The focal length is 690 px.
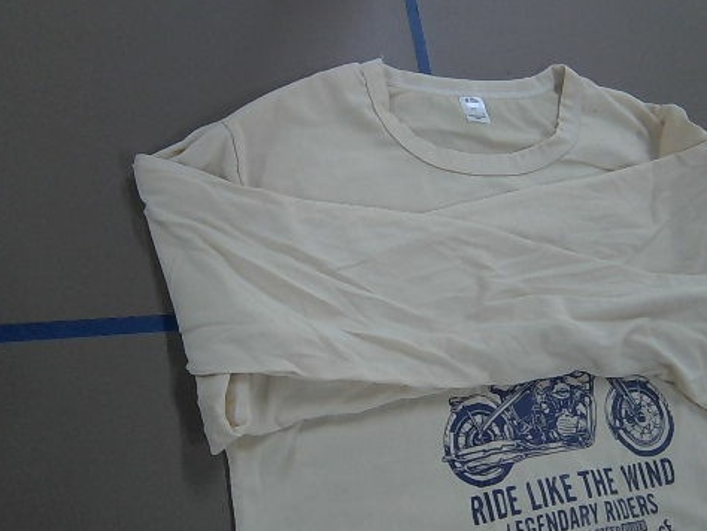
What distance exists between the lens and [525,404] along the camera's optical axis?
45.6cm

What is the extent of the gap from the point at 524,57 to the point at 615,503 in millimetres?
343

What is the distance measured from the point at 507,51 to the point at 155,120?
0.934 ft

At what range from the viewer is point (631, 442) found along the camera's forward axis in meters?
0.468

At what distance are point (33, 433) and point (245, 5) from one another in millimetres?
317

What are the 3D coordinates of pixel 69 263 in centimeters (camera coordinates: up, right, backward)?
(0.1, -16.3, -40.0)

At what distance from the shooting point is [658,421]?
1.572ft

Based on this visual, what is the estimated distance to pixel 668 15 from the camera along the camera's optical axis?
0.630 m

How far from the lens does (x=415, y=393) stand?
0.428 meters

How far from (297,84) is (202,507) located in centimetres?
27.8

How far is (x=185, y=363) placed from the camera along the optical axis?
0.401 m

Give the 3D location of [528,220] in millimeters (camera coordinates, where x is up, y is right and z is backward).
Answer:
(33, 127, -500)

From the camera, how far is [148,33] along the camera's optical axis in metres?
0.466

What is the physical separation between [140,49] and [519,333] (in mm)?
312

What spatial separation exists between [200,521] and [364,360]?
12.7 cm

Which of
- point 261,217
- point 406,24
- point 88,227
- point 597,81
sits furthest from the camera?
point 597,81

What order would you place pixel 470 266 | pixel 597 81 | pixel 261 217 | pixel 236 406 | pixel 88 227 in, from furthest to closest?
pixel 597 81
pixel 470 266
pixel 261 217
pixel 88 227
pixel 236 406

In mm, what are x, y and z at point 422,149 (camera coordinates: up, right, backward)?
(83, 50, -497)

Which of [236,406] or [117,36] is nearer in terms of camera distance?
[236,406]

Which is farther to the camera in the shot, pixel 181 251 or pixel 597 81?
pixel 597 81

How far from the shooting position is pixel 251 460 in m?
0.391

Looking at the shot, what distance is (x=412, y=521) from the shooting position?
405 millimetres
